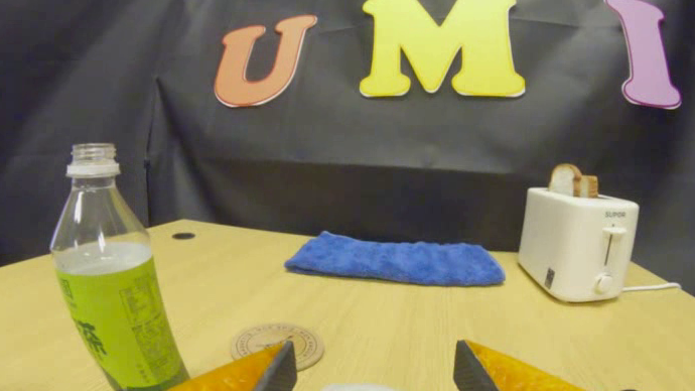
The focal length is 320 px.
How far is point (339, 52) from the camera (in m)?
0.680
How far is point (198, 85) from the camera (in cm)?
79.6
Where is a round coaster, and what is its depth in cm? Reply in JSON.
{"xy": [267, 335], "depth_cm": 29.6}
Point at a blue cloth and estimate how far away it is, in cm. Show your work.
Position in the image: (428, 264)
Opposite edges: (297, 252), (501, 268)
Size in pixels = sqrt((501 - 297)**2 + (268 - 252)**2) = 205 px
Physical size ~ 35.4 cm
Distance = focal length * physical size / size in pixels = 320 * 35.4 / 205 = 55.3 cm
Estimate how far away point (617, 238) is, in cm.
34.4
